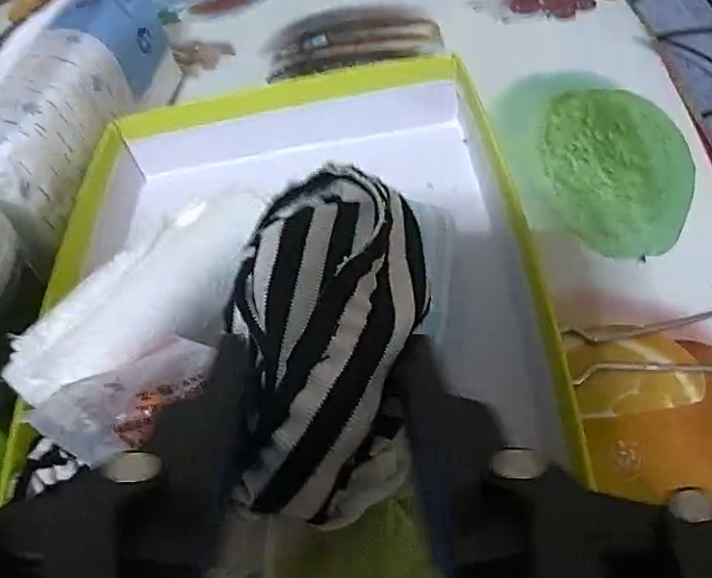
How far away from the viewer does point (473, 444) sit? 8.9 centimetres
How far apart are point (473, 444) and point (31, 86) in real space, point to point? 21.0 centimetres
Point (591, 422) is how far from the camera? 16.3 centimetres
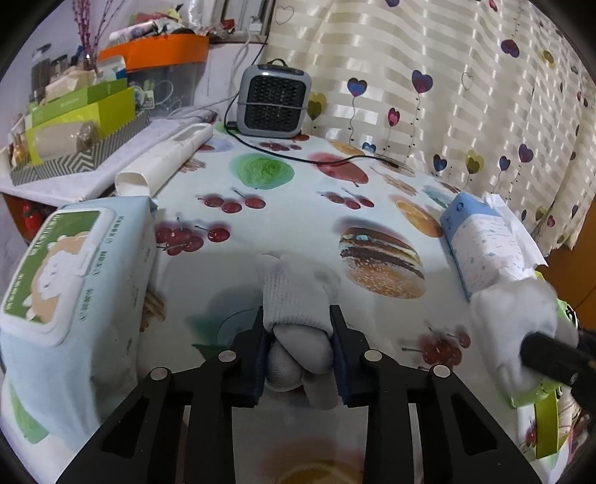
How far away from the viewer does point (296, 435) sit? 9.8 centimetres
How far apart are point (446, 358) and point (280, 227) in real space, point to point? 18.8 centimetres
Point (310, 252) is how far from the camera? 19.5 centimetres
